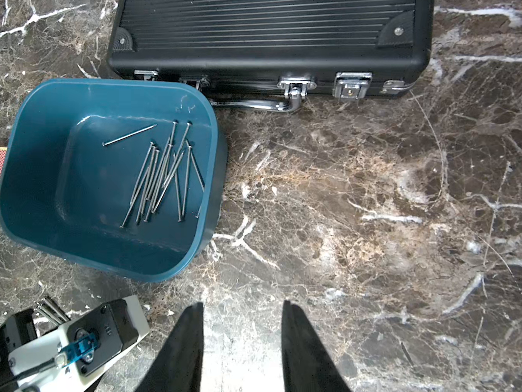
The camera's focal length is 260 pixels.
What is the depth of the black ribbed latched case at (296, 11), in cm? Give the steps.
Actual span ≈ 28.8 cm
Edge pixels: (117, 11), (432, 11)
Span in the image = 432 − 117 = 315 px
Depth = focal length × actual span ÷ span in the image = 260 × 28.8 ÷ 315 = 23.8 cm
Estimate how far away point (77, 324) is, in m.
0.17
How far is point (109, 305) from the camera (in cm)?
17.1
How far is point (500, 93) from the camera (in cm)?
22.4
